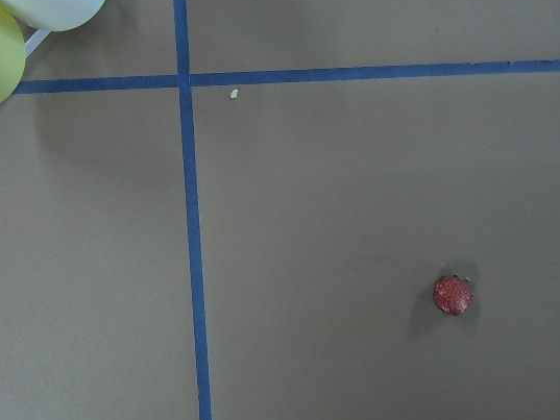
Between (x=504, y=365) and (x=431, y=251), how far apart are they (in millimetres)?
118

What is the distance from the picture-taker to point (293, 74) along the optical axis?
1.262 feet

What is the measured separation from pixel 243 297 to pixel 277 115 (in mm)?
150

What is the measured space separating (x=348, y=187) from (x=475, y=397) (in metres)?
0.211

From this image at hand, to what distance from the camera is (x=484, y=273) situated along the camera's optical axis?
1.347 feet

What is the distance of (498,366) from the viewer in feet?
1.371

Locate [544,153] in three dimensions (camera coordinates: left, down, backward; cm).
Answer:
(-21.9, -4.7, -40.7)

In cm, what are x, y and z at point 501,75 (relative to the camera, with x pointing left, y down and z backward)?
(-18.0, -11.0, -39.9)

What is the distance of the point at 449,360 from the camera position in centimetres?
41.4

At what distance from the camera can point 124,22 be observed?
1.216ft

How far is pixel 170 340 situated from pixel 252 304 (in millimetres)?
73

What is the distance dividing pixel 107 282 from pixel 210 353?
101 millimetres

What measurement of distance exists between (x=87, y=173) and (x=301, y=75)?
0.612 feet

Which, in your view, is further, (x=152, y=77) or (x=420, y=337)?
(x=420, y=337)

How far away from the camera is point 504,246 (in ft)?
1.345

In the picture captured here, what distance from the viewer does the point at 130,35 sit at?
37.2cm

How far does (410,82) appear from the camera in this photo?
39.3cm

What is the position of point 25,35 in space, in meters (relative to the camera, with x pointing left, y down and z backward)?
(0.192, -0.132, -0.359)

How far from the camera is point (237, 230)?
0.391 metres

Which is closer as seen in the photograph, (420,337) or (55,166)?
(55,166)
